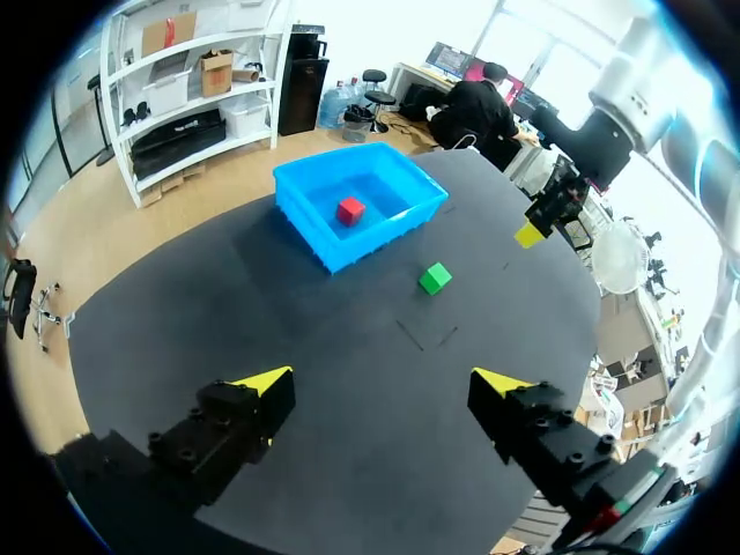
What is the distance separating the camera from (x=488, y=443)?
0.26 metres

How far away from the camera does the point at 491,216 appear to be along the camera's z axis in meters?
0.52

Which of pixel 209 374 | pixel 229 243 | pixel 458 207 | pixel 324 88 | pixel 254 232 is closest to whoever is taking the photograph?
pixel 209 374

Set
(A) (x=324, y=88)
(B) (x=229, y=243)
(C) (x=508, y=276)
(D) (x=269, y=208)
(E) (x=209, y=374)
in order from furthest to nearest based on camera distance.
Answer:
(A) (x=324, y=88), (C) (x=508, y=276), (D) (x=269, y=208), (B) (x=229, y=243), (E) (x=209, y=374)

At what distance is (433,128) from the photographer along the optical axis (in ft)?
5.16

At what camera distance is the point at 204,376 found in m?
0.20

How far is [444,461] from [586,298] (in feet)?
1.99

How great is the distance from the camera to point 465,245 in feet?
1.41

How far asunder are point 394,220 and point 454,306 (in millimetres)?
156

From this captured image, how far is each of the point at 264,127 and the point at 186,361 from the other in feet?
5.77

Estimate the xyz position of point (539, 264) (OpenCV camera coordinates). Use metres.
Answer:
(0.379, -0.045, 0.494)

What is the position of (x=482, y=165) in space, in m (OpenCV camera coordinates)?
(0.325, -0.374, 0.666)

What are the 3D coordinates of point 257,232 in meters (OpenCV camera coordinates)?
(-0.179, -0.072, 0.315)

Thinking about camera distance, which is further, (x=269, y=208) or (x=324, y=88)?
(x=324, y=88)

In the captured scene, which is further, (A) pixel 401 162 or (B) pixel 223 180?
(B) pixel 223 180

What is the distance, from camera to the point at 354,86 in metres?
1.67

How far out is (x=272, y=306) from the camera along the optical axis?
27.2cm

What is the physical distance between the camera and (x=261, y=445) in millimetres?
66

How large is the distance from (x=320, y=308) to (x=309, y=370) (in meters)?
0.08

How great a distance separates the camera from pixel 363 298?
31.4 centimetres

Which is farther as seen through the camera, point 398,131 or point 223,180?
point 398,131

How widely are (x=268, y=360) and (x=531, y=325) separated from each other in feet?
1.40

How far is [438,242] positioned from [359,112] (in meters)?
1.87
